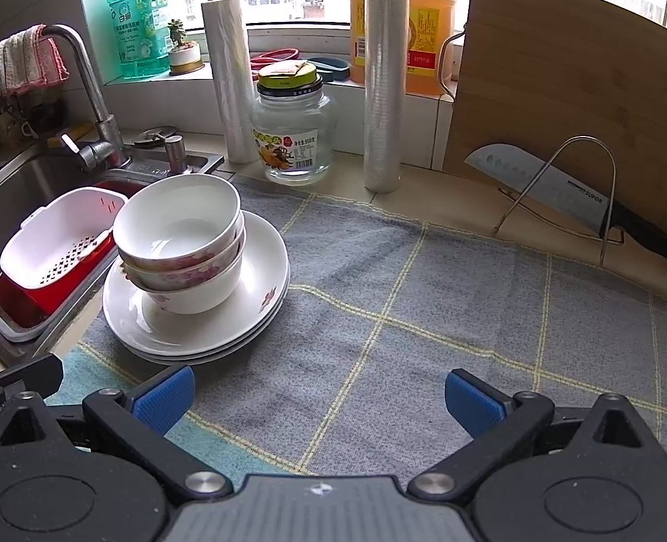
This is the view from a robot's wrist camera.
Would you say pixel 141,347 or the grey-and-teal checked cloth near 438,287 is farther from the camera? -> grey-and-teal checked cloth near 438,287
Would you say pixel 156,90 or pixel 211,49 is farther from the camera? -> pixel 156,90
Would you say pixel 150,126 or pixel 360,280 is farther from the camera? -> pixel 150,126
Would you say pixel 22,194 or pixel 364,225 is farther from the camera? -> pixel 22,194
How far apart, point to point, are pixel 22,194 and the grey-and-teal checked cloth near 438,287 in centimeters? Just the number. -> 95.2
